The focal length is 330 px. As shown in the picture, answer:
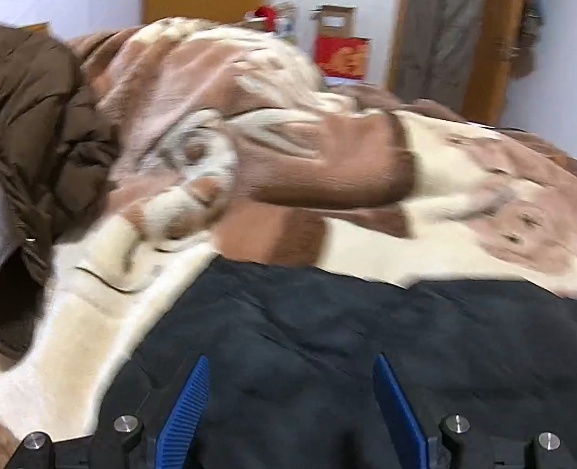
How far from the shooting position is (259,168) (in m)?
0.464

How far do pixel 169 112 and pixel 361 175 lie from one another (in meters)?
0.305

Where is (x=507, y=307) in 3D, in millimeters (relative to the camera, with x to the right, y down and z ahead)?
(156, 48, 195)

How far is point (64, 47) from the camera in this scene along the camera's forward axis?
318mm

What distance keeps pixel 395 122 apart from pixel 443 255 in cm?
30.5

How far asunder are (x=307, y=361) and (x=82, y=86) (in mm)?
483

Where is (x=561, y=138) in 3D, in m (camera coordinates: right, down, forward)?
(1.699, -0.664, 1.507)

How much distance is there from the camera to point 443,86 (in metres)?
2.616

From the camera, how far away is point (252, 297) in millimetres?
215

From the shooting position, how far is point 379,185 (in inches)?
19.00

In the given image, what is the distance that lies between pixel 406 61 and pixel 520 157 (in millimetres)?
2364

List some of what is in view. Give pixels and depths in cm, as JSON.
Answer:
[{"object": "black quilted jacket", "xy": [446, 364], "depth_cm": 16.3}]

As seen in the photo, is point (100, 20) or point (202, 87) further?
point (100, 20)

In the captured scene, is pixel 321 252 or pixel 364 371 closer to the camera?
pixel 364 371

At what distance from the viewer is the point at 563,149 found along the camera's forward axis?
1497 mm

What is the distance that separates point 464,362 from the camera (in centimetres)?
16.2

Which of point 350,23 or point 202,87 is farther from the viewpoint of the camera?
point 350,23

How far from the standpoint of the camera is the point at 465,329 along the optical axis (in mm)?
183
